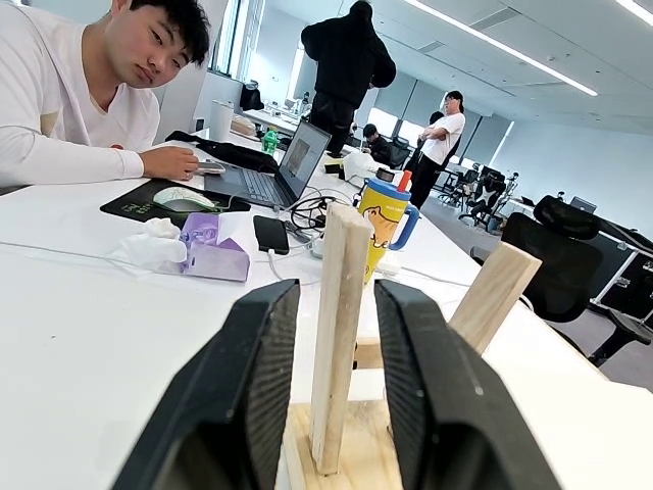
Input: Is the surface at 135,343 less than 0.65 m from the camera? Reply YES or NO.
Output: YES
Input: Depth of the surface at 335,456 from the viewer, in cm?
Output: about 21.1 cm
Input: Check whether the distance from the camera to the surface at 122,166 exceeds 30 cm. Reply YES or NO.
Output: YES
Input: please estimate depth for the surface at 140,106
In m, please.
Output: about 0.897 m
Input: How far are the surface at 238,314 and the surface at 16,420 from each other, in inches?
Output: about 11.8 in
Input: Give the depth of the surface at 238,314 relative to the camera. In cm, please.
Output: about 7.1 cm
